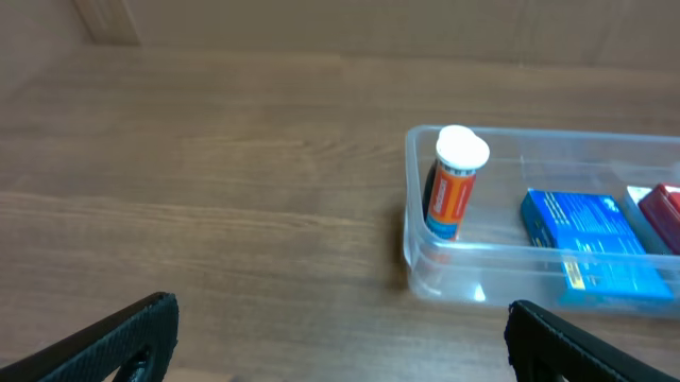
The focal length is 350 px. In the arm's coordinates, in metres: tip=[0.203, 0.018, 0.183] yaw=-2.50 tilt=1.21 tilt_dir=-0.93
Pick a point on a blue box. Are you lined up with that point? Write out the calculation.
Blue box: at (590, 239)
Where the gripper would land if lowered straight down: below the picture
Gap right in the picture ≈ 0.221 m
Gap up in the picture ≈ 0.136 m
Picture right, in the arm's axes = (cos(yaw), sin(yaw)) = (cos(-2.50), sin(-2.50)) = (-0.801, -0.598)
Picture up, in the arm's axes = (-sin(yaw), cos(yaw)) = (0.598, -0.801)
Move = gap right * picture right + gap up * picture up = 0.221 * (-0.801, -0.598) + 0.136 * (0.598, -0.801) = (-0.096, -0.241) m
Goal = tip + move = (0.203, 0.018) + (-0.096, -0.241) = (0.107, -0.223) m
Distance to move = sqrt((-0.096)^2 + (-0.241)^2) = 0.259 m
Lined up (within 0.02 m)? 0.259 >= 0.02, so no
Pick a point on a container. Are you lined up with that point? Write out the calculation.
Container: at (426, 264)
Where the gripper would land if lowered straight down: below the picture
Gap right in the picture ≈ 0.064 m
Gap up in the picture ≈ 0.093 m
Picture right, in the arm's axes = (cos(yaw), sin(yaw)) = (cos(-2.50), sin(-2.50)) = (-0.801, -0.598)
Picture up, in the arm's axes = (-sin(yaw), cos(yaw)) = (0.598, -0.801)
Move = gap right * picture right + gap up * picture up = 0.064 * (-0.801, -0.598) + 0.093 * (0.598, -0.801) = (0.004, -0.113) m
Goal = tip + move = (0.203, 0.018) + (0.004, -0.113) = (0.207, -0.095) m
Distance to move = sqrt(0.004^2 + (-0.113)^2) = 0.113 m
Lined up (within 0.02 m)? 0.113 >= 0.02, so no
